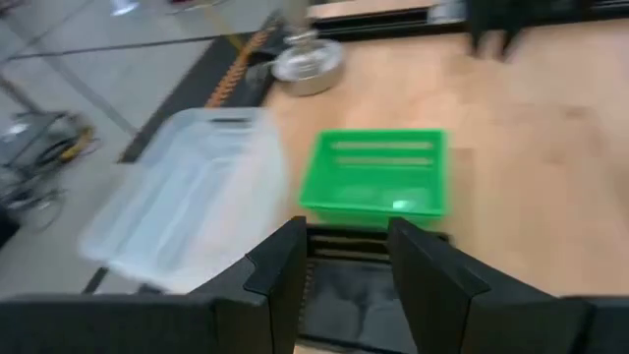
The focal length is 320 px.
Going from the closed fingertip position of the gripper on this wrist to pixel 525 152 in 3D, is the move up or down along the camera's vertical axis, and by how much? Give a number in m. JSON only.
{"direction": "up", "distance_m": 0.052}

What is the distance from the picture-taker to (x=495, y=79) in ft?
1.55

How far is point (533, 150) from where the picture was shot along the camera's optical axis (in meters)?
0.38

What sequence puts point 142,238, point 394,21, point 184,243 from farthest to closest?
point 394,21
point 184,243
point 142,238

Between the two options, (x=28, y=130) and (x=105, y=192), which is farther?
(x=28, y=130)

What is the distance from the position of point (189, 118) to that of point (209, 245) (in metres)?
0.16

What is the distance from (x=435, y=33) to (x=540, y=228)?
1.342 ft

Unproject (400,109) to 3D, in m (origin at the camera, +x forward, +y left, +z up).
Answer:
(0.481, -0.126, 0.107)

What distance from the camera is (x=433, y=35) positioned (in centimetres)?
58.0

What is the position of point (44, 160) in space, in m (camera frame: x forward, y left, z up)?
(2.157, 1.867, 0.133)

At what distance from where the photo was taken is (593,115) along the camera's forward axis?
1.282ft

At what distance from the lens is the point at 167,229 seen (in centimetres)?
38.0

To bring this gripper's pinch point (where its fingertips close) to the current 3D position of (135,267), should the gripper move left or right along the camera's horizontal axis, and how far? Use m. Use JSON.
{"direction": "left", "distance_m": 0.187}

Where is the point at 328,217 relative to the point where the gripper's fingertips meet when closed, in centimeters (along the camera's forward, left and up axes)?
(24.0, -0.3, -2.2)

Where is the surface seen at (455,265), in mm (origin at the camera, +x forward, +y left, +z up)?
(71, -31, -19)

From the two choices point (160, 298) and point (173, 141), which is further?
point (173, 141)

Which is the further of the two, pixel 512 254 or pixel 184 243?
pixel 184 243

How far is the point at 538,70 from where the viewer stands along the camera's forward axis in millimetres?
462

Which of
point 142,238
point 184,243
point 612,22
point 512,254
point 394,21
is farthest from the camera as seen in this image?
point 394,21

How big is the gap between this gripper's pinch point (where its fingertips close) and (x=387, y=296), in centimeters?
23.2

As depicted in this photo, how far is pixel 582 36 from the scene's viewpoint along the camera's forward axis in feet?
1.58

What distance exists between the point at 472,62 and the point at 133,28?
3954mm

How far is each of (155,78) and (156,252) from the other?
8.661ft

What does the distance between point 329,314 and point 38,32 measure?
15.181ft

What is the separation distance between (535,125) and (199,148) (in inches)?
17.10

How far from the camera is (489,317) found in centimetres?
5.3

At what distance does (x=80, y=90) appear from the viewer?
9.020ft
